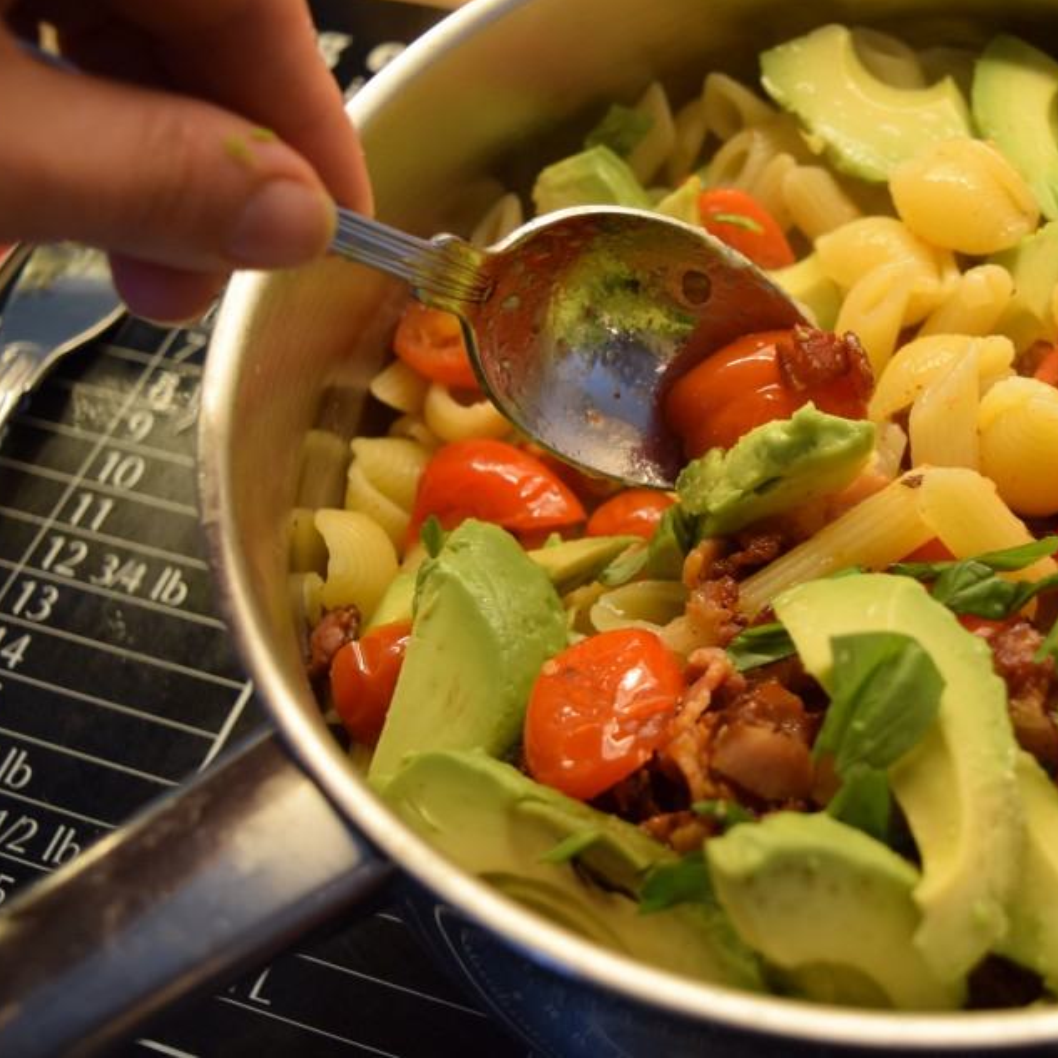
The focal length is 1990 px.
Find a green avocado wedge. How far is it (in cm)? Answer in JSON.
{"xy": [941, 762], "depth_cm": 25.8}
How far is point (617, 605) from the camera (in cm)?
31.7
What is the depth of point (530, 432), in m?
0.33
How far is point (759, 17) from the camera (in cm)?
38.3
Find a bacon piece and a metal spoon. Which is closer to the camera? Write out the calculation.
Bacon piece: at (766, 744), depth ≈ 27.4 cm
Metal spoon: at (585, 323), depth ≈ 33.8 cm
Comparison: 27.4 < 33.8
Closer to the camera: bacon piece
